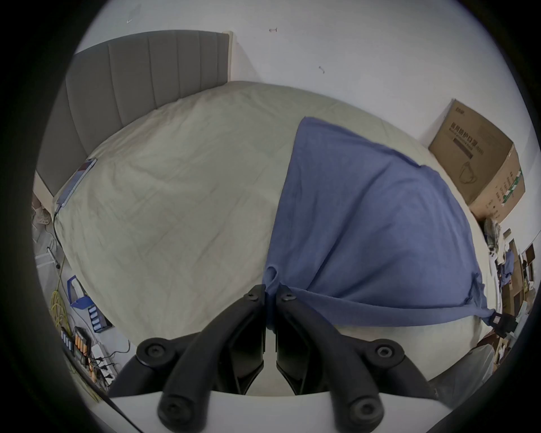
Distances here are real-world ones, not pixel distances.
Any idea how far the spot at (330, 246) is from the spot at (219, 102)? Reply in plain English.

Just about 549 mm.

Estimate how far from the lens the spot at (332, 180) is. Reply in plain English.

I'd estimate 243 mm.

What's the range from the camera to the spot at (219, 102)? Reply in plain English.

433 mm from the camera.

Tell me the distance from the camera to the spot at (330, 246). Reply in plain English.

Somewhere near 172 mm.

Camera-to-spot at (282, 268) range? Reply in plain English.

Around 150 mm.

